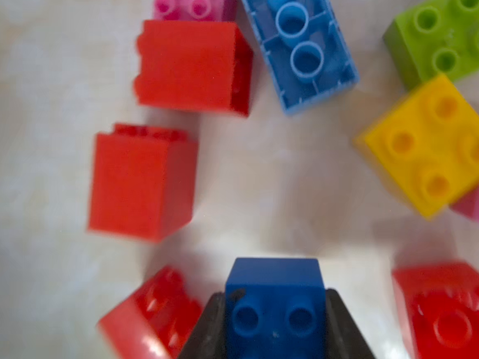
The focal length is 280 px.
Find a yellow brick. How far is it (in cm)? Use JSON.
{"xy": [432, 143], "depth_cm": 8.9}
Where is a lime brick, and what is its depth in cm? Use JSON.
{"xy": [443, 37], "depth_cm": 10.6}
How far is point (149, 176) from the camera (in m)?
0.11
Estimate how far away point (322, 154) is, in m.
0.13
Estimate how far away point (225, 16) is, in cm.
12.1
